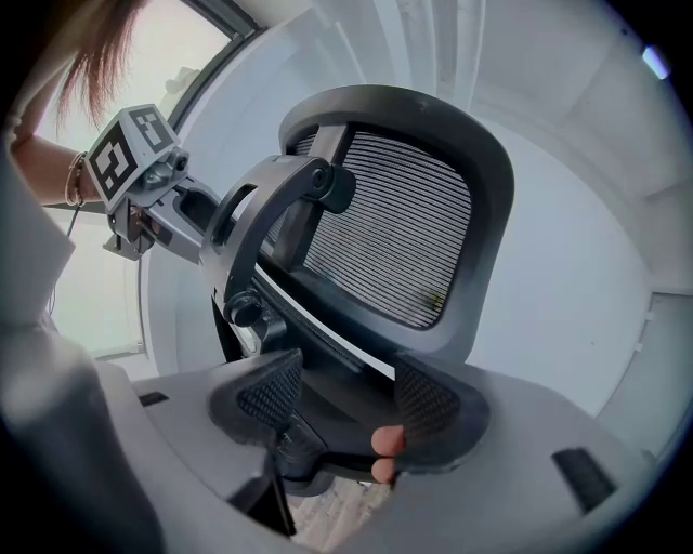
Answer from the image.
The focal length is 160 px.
Tell me the distance from the viewpoint to the point at [366, 207].
(A) 2 inches
(B) 3 inches
(C) 5 inches
(C) 5 inches
I'd like to know the distance between the point at [366, 207] and the point at [448, 330].
(A) 4 inches
(B) 8 inches
(A) 4 inches
distance camera the point at [270, 160]
(A) 4 inches
(B) 8 inches
(C) 1 inch
(D) 2 inches
(A) 4 inches
How far does the point at [399, 179] sit from the point at [347, 154]? In inches, please.
2 inches
What's the distance from my viewpoint to the point at [399, 179]?
(A) 4 inches
(B) 16 inches
(C) 2 inches
(D) 8 inches
(A) 4 inches
Please determine how far apart the point at [363, 169] and the point at [434, 170] are.
(A) 2 inches
(B) 9 inches
(C) 4 inches
(D) 1 inch
(A) 2 inches
Give me the range from the camera to the point at [434, 170].
(A) 2 inches
(B) 4 inches
(B) 4 inches
